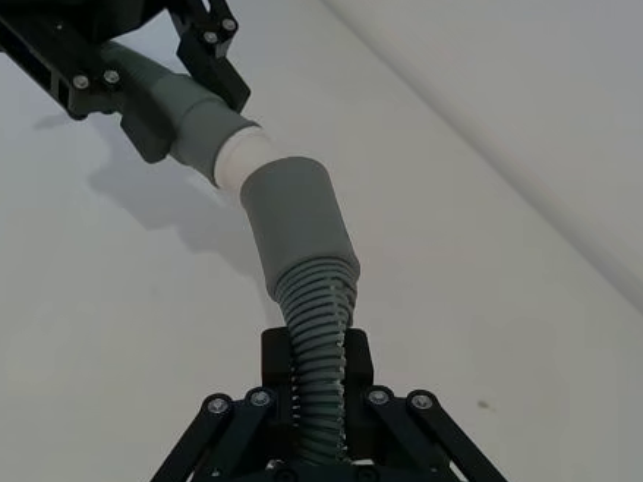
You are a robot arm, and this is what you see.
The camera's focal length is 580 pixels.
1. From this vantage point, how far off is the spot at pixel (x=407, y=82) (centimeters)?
50 centimeters or so.
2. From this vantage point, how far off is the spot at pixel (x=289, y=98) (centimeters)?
44 centimeters or so.
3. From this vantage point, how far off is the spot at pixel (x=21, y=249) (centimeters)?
28 centimeters or so.
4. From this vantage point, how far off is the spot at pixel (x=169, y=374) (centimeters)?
25 centimeters or so.
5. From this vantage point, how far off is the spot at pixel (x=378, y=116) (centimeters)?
45 centimeters or so.
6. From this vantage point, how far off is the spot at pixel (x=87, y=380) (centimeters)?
24 centimeters or so.
